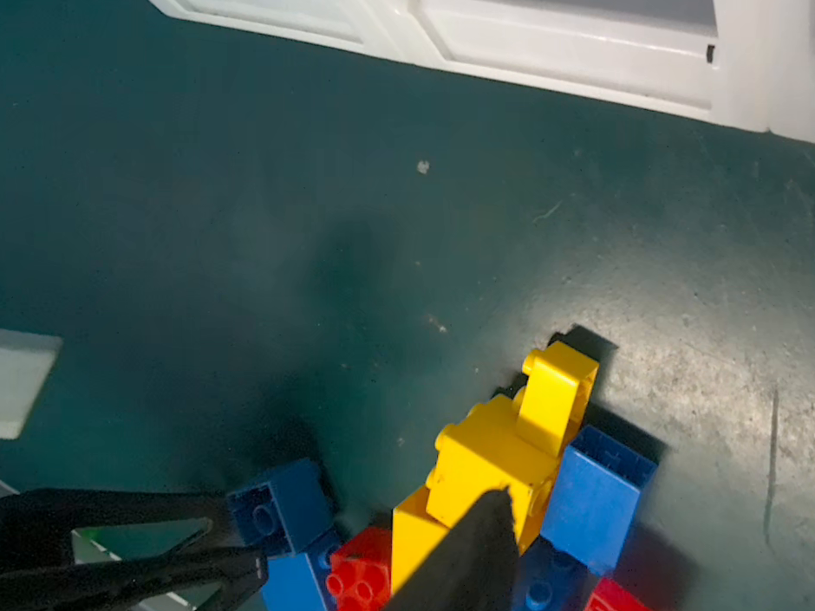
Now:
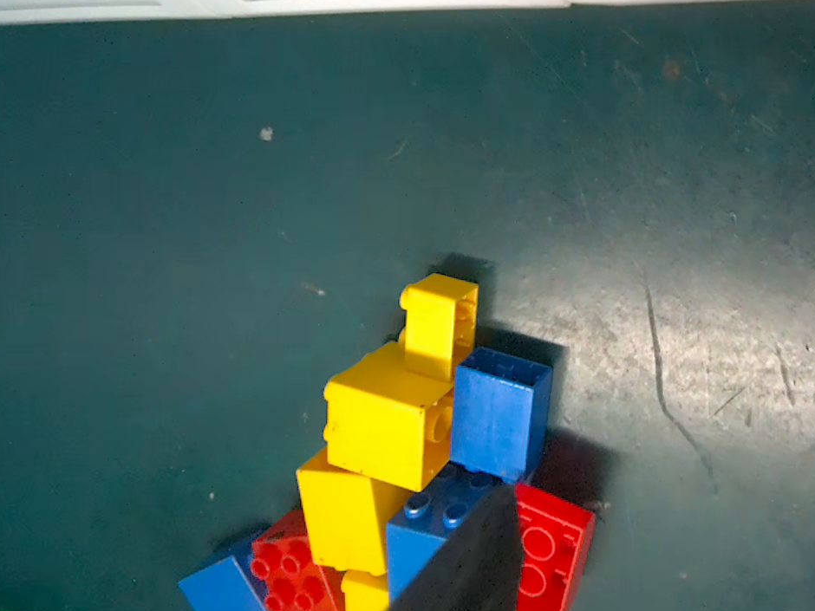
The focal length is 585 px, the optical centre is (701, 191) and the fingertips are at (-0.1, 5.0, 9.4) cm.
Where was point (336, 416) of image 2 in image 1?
[443, 468]
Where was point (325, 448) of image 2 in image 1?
[425, 494]
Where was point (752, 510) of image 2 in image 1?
out of view
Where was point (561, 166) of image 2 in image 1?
[709, 270]
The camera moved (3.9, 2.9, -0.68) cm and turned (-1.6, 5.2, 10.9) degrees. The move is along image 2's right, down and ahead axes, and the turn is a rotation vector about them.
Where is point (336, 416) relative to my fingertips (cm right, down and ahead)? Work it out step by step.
Same point in image 1: (443, 468)
Lens distortion: small
Corrected for the turn = (443, 468) rotated by (1.6, -5.2, -10.9) degrees = (440, 509)
Disparity in x = 440 - 336 = 104 px
Pixels from centre = 440 - 701 = -261 px
Depth = (focal length · move right - pixels from centre · move ahead) / disparity = (585 · 3.9 - (-261) · (-0.68)) / 104 = (2281.5 - 177.48) / 104 = 2104.02 / 104 = 20.2 cm
Right of the camera ≈ -12.7 cm
Down from the camera ≈ 7.3 cm
From the fingertips = (right, down, depth) - fingertips = (-12.7, 7.3, 20.2) - (-0.1, 5.0, 9.4) = (-12.6, 2.3, 10.8) cm
Would the fingertips close on that exact spot? no
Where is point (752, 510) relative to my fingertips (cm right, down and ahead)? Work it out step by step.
Same point in image 1: out of view, so can't triangulate
Depth ≈ 21.9 cm
Right of the camera ≈ 1.9 cm
Down from the camera ≈ 11.2 cm
From the fingertips = (right, down, depth) - fingertips = (1.9, 11.2, 21.9) - (-0.1, 5.0, 9.4) = (2.0, 6.2, 12.5) cm
Would the fingertips close on that exact spot? no
